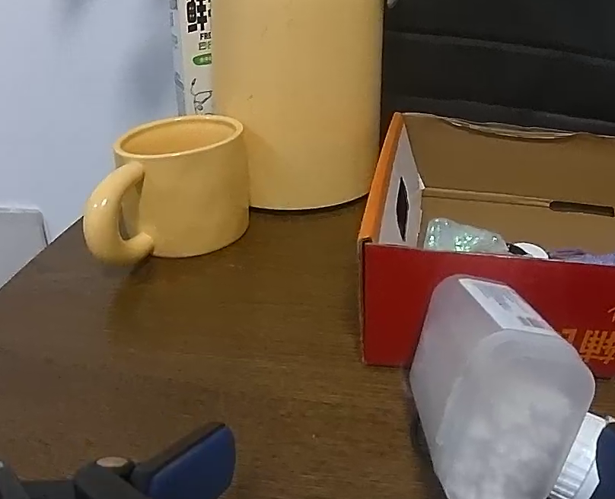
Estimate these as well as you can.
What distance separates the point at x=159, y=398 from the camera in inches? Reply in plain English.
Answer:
The point at x=159, y=398 has a depth from the camera of 10.8 inches.
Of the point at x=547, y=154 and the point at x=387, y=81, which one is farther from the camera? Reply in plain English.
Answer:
Of the point at x=387, y=81 and the point at x=547, y=154, the one sitting further away is the point at x=387, y=81.
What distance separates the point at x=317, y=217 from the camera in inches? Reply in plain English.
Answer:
From the lens, the point at x=317, y=217 is about 17.5 inches away.
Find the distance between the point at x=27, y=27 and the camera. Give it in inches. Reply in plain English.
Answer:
The z-distance from the camera to the point at x=27, y=27 is 29.2 inches.
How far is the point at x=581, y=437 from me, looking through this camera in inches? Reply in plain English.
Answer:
Measured from the camera, the point at x=581, y=437 is 7.1 inches away.
